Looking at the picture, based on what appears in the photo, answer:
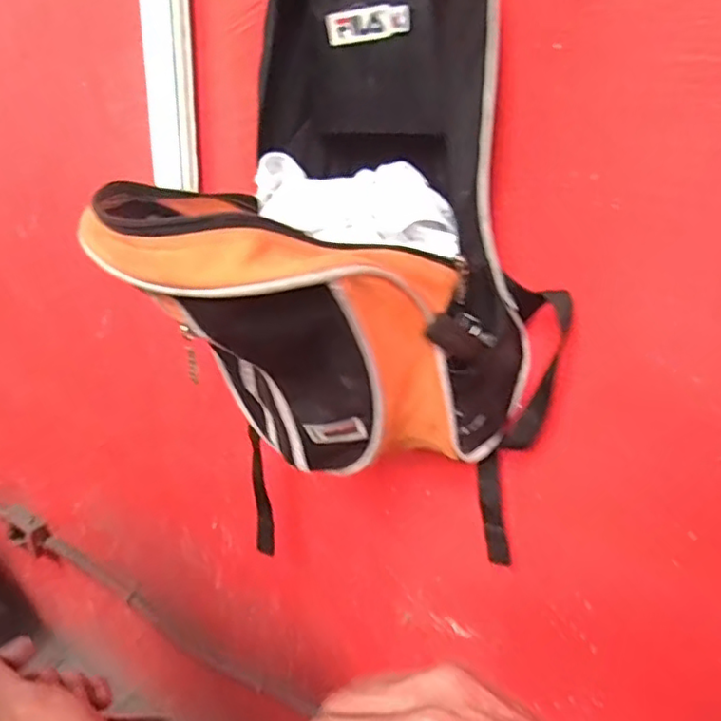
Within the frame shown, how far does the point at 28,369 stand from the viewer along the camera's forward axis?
1.258 m

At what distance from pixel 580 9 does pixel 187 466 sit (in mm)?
866

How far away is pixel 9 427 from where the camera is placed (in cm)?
142.3

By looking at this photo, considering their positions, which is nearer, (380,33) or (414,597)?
(380,33)

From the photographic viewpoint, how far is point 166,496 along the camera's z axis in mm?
1132

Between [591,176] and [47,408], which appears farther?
[47,408]

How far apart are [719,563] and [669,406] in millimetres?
159

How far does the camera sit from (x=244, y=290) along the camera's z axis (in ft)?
0.988

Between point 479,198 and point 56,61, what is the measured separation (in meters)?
0.666

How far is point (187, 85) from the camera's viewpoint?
0.674 metres

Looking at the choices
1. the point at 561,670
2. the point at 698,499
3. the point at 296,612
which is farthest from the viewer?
the point at 296,612

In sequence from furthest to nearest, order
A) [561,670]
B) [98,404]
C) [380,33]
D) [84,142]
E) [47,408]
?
1. [47,408]
2. [98,404]
3. [84,142]
4. [561,670]
5. [380,33]

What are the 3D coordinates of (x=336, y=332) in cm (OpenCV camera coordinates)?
(-1.4, -1.7, 36.3)

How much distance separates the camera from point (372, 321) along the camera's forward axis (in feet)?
1.197

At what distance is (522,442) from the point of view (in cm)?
56.9

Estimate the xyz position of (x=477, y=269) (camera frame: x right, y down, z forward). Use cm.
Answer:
(9.2, -7.3, 49.2)

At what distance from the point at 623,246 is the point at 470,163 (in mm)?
150

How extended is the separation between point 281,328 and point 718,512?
442mm

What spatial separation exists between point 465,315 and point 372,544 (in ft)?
1.533

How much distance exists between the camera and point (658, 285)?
0.510 m

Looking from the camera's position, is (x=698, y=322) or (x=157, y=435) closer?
(x=698, y=322)

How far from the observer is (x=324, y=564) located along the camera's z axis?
3.079 feet

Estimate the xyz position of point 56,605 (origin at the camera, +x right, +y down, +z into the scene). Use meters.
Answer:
(-0.799, 0.636, 1.704)
